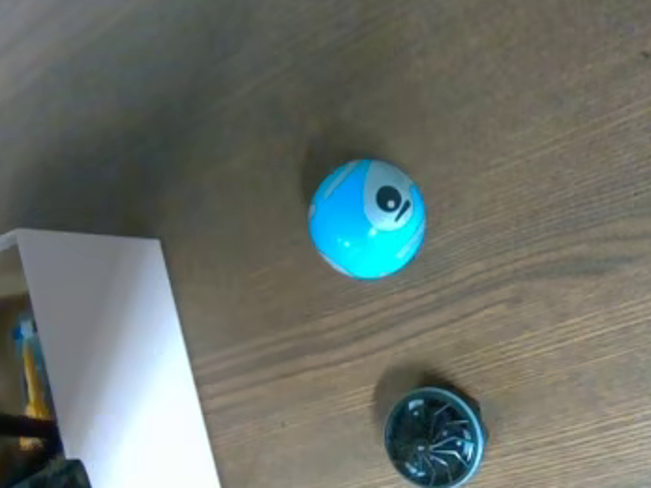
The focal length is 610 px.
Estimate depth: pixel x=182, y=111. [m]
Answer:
0.417
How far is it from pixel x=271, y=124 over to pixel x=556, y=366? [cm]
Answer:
22.0
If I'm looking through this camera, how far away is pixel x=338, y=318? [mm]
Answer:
356
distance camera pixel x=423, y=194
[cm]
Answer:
33.5
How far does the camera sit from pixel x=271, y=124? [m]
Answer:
0.384
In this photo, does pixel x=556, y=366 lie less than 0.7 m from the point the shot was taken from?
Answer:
Yes.
